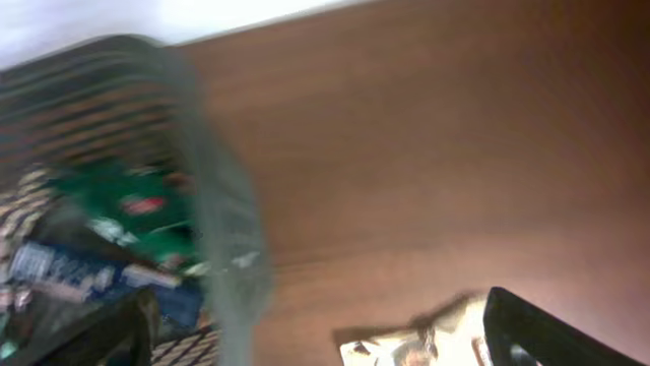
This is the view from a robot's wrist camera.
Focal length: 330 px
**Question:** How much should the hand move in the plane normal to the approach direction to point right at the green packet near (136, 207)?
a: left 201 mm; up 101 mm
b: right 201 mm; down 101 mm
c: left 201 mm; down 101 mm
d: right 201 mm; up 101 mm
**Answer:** c

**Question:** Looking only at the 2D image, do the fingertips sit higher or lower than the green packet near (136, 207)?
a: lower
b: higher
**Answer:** a

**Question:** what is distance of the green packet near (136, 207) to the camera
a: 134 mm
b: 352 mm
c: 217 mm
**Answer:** b

